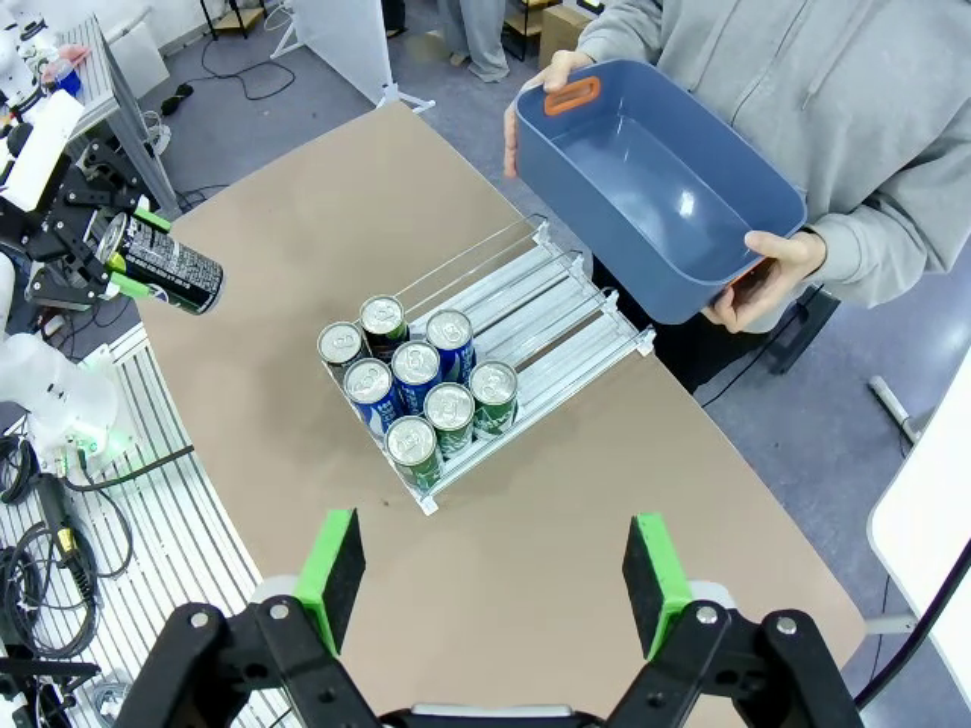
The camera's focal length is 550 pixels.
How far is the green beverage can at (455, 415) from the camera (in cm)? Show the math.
Physical span ≈ 4.5 cm
Edges: (433, 426), (473, 408)
Span in pixels = sqrt((473 - 433)^2 + (426 - 408)^2) = 44 px
Distance = focal length * physical span / span in pixels = 550 * 4.5 / 44 = 56.2 cm
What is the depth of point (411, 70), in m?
2.23
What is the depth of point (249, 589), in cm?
72.7
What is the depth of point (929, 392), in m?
1.69
